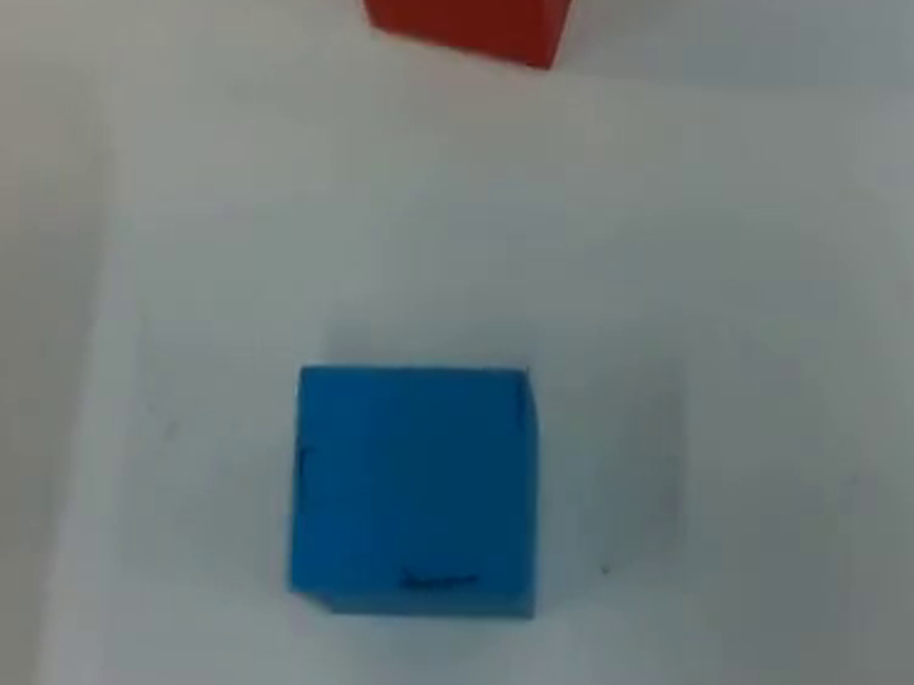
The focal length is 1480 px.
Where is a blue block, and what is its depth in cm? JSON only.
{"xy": [415, 471], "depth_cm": 30.6}
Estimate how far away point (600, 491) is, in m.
0.354
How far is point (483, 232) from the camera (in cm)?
37.3
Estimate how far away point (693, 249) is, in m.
0.368
